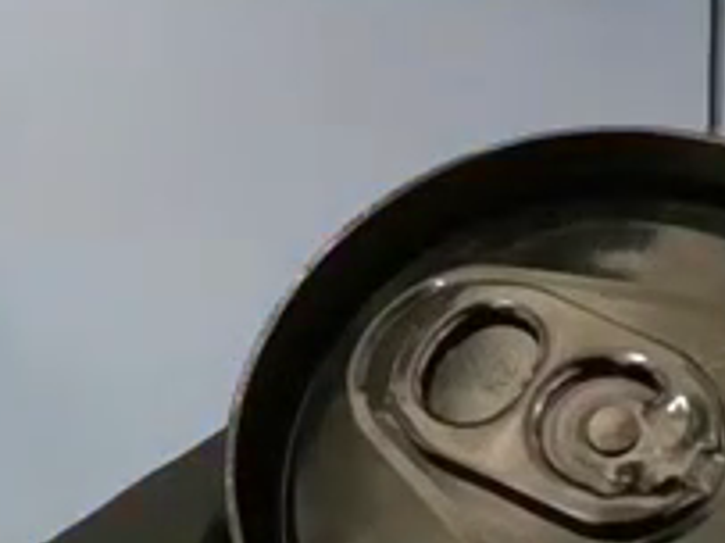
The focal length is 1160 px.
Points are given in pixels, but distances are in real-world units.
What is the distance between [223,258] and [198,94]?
8.3 centimetres

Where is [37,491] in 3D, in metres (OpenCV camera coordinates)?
(-0.098, 0.067, 0.368)

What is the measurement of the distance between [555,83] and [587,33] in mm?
29

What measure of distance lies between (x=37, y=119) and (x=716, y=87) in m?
0.260

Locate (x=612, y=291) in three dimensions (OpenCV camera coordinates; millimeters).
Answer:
(21, 2, 94)

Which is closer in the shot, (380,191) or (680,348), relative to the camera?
(680,348)

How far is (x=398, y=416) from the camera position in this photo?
0.297 feet

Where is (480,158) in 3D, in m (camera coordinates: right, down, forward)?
(0.010, -0.010, 0.098)

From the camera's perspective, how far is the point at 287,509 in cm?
9.2

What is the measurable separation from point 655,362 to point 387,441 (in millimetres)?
22

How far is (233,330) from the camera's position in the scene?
387 mm

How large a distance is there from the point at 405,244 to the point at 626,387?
2.3 cm

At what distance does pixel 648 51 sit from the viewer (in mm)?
421

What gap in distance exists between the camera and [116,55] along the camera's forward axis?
0.481m

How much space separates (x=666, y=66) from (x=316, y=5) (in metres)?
0.145

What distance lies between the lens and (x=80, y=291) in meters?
0.412

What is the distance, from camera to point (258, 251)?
0.405 m

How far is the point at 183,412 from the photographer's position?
373mm

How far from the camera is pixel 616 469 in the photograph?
0.085m
